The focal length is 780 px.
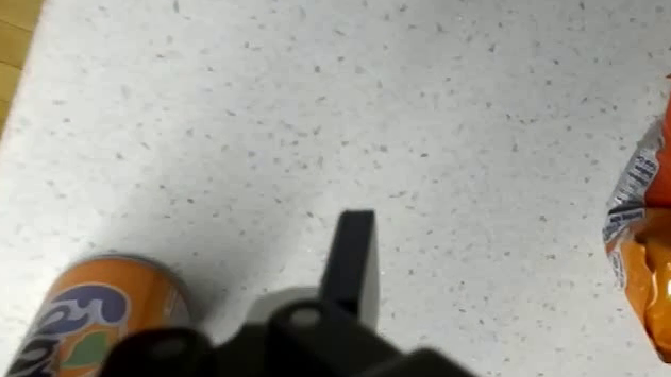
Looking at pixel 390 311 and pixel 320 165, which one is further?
pixel 390 311

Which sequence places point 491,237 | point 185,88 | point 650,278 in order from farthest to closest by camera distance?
point 491,237
point 185,88
point 650,278

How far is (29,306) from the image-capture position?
33.9cm

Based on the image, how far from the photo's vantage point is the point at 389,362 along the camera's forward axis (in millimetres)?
100

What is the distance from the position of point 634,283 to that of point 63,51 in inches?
8.73

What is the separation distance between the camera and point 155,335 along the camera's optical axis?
11.3 cm

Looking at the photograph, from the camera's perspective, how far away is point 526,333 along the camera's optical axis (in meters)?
0.349

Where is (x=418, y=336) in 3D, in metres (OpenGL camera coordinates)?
(0.037, -0.066, -0.348)

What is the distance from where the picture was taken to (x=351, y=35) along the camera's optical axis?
0.937ft

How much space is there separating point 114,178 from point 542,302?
0.612ft

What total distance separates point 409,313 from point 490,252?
0.149 ft

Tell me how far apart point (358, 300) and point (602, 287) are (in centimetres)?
24.1

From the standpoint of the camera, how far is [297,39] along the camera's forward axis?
28.7 cm

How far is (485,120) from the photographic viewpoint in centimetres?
30.1

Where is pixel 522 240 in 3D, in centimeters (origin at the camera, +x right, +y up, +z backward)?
(8.0, -2.2, -32.7)

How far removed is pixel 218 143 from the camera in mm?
305

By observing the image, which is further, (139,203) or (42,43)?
(139,203)

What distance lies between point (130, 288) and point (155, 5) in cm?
10.6

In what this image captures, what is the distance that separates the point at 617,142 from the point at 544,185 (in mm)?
34

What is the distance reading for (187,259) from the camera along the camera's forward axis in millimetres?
329

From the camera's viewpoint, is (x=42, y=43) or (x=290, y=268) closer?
(x=42, y=43)

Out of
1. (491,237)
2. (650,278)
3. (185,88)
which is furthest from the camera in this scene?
(491,237)

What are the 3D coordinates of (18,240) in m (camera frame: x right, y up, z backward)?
(-0.122, -0.020, -0.324)
